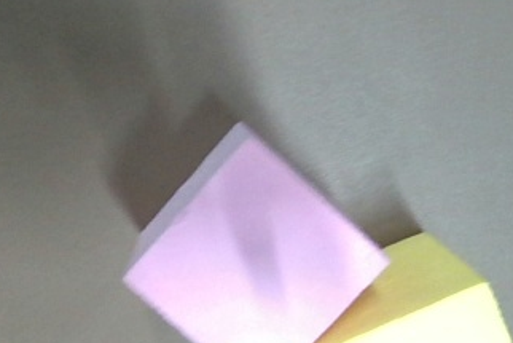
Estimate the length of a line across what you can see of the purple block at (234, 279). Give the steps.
Physical span: about 6.2 cm
Endpoints: (185, 334), (315, 190)
Span in the image = sqrt((315 - 185)^2 + (334 - 190)^2) = 194 px
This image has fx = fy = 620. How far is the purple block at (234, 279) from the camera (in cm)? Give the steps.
Distance = focal length * physical span / span in the image = 620 * 6.2 / 194 = 19.8 cm
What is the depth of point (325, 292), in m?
0.195
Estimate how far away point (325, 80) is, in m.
0.243
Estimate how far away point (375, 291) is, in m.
0.219
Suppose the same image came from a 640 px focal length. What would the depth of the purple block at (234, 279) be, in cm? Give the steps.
Distance = focal length * physical span / span in the image = 640 * 6.2 / 194 = 20.5 cm
